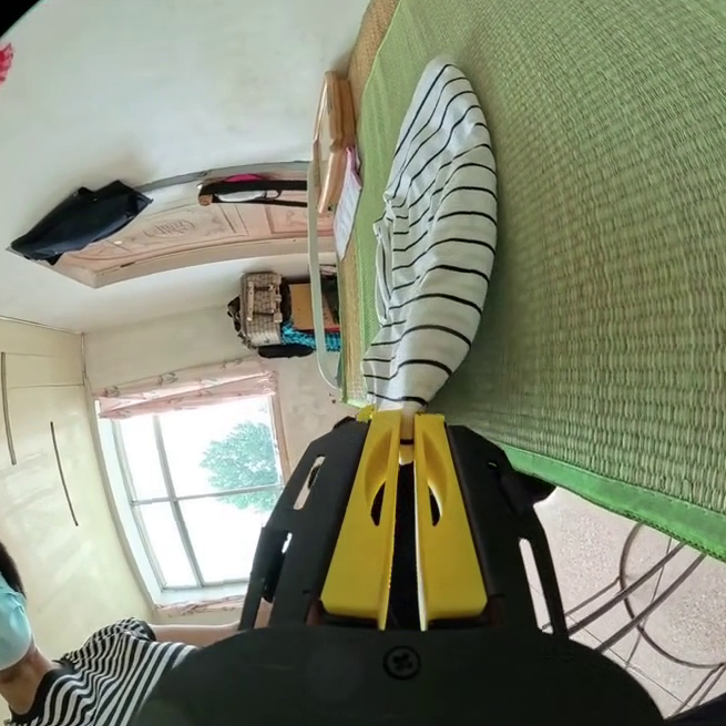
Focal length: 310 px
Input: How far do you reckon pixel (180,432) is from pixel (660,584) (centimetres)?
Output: approximately 454.4 centimetres
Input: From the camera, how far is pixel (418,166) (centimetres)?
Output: approximately 39.4 centimetres
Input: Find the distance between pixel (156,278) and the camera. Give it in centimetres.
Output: approximately 253.0 centimetres
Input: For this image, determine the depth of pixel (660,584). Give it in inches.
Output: approximately 18.2 inches
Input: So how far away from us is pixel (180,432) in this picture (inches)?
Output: approximately 142.3 inches
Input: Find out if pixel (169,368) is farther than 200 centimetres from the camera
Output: yes
